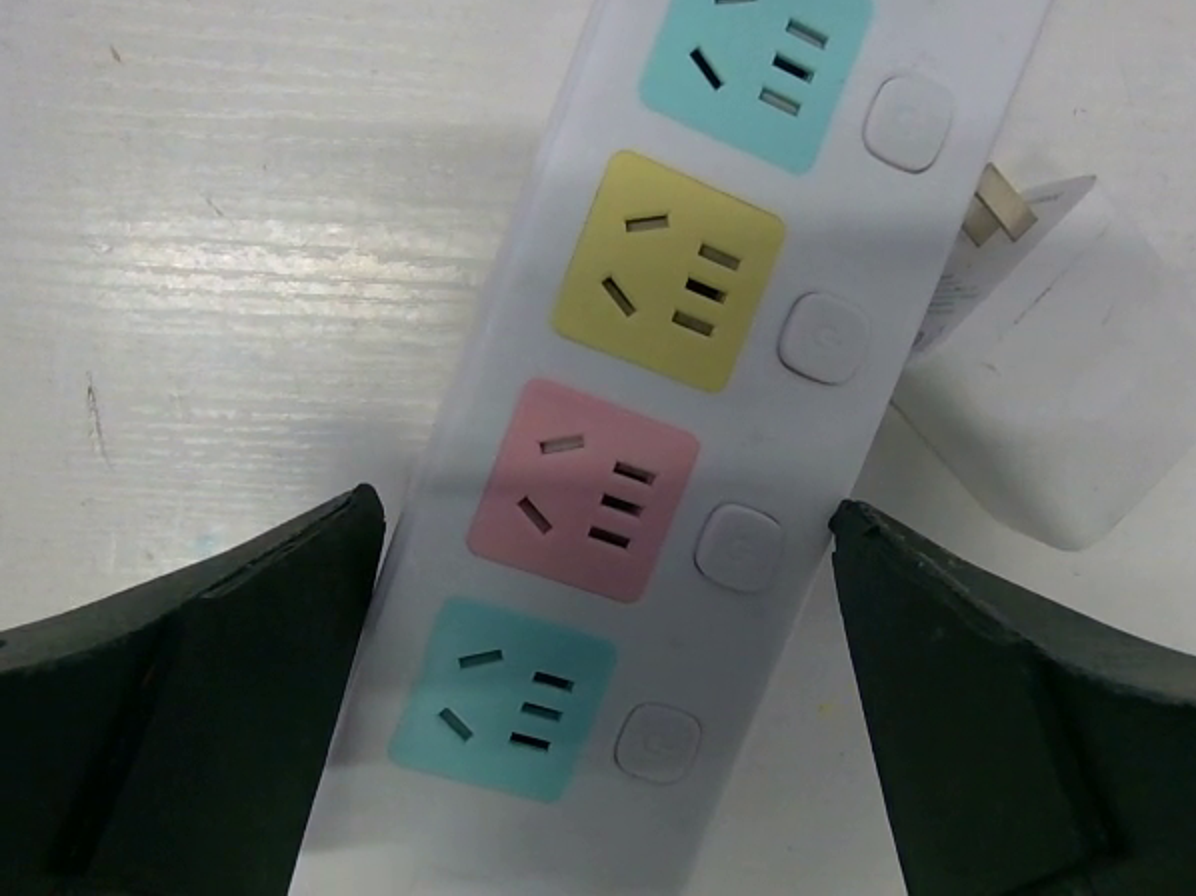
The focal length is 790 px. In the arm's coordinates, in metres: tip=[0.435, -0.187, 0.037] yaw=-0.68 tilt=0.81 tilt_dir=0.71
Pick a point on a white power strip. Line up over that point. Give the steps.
White power strip: pixel (681, 319)
Where the gripper would land: (606, 514)
Offset right in the picture: about 0.009 m
Offset up in the picture: about 0.036 m
Picture right, in the arm's axes = (cos(yaw), sin(yaw)) = (cos(-0.68), sin(-0.68)) = (0.778, -0.629)
Picture up, in the arm's axes = (-sin(yaw), cos(yaw)) = (0.629, 0.778)
Move = offset right * picture right + offset up * picture up = 0.009 * (0.778, -0.629) + 0.036 * (0.629, 0.778) = (0.030, 0.022) m
New position = tip + move = (0.435, -0.187) + (0.030, 0.022) = (0.465, -0.165) m
Length of the move = sqrt(0.030^2 + 0.022^2) = 0.037 m
Lined up before moving (within 0.02 m)? 0.037 >= 0.02, so no
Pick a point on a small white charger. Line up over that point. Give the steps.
Small white charger: pixel (1061, 407)
Where the gripper would land: (606, 514)
Offset right in the picture: about 0.088 m
Offset up in the picture: about 0.021 m
Picture right, in the arm's axes = (cos(yaw), sin(yaw)) = (cos(-0.68), sin(-0.68)) = (0.778, -0.629)
Picture up, in the arm's axes = (-sin(yaw), cos(yaw)) = (0.629, 0.778)
Move = offset right * picture right + offset up * picture up = 0.088 * (0.778, -0.629) + 0.021 * (0.629, 0.778) = (0.082, -0.039) m
New position = tip + move = (0.435, -0.187) + (0.082, -0.039) = (0.517, -0.226) m
Length of the move = sqrt(0.082^2 + (-0.039)^2) = 0.091 m
Lined up before moving (within 0.02 m)? 0.091 >= 0.02, so no
